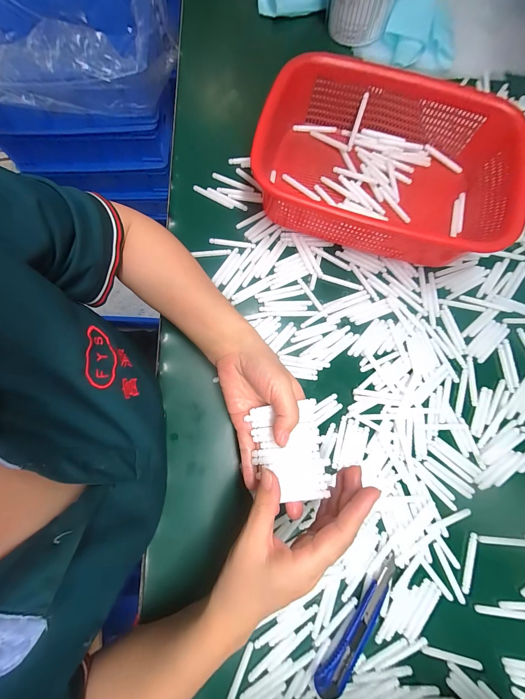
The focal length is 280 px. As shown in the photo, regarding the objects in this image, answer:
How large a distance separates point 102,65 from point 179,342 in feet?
1.96

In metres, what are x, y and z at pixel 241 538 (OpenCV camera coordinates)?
(-0.018, 0.146, 0.213)

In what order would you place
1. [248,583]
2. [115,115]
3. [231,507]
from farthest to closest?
1. [115,115]
2. [231,507]
3. [248,583]

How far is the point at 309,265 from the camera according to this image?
14.19 inches

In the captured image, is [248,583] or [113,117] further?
[113,117]

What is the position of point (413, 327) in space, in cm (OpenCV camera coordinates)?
(17.9, -2.6, 35.9)

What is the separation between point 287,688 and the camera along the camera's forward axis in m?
0.27

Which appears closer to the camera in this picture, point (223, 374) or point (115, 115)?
point (223, 374)

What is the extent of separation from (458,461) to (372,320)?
0.18m

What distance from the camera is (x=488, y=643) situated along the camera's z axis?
0.991 feet

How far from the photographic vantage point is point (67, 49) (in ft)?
1.63

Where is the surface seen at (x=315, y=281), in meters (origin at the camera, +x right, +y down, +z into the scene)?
(0.063, -0.085, 0.360)

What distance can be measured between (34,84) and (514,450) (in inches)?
38.34

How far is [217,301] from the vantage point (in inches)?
11.42

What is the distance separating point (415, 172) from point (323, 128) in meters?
0.14

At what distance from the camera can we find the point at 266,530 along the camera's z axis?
0.701 feet

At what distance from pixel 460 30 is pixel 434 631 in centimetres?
77.9

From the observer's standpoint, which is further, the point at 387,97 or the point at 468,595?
the point at 387,97

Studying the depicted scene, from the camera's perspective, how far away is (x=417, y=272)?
37.4 centimetres

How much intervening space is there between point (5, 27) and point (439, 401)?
3.846ft

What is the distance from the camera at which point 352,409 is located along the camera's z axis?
33.3cm

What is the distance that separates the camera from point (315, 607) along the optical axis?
0.29 metres

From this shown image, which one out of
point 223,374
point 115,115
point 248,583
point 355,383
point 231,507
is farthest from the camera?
point 115,115
